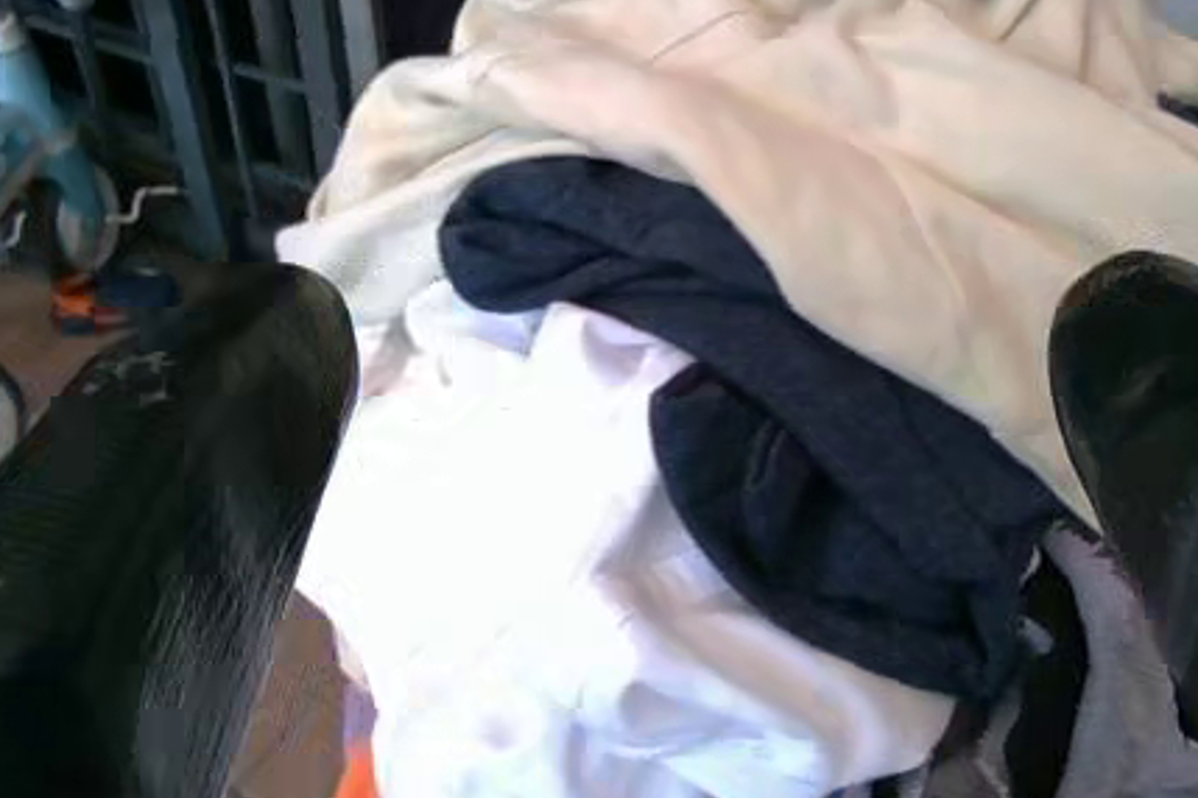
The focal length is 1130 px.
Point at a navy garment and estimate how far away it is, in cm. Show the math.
Position in the image: (858, 506)
Edges: (470, 188), (1015, 637)
Span in the image = √((1015 − 470)² + (637 − 188)²) = 706 px
Real span ≈ 15.5 cm
Distance from the camera = focal length × real span ÷ span in the image = 1130 × 15.5 ÷ 706 = 24.8 cm
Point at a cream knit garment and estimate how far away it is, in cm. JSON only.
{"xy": [906, 82], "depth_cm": 26.2}
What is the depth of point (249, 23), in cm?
118.7
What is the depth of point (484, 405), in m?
0.267
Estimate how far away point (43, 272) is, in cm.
126.3
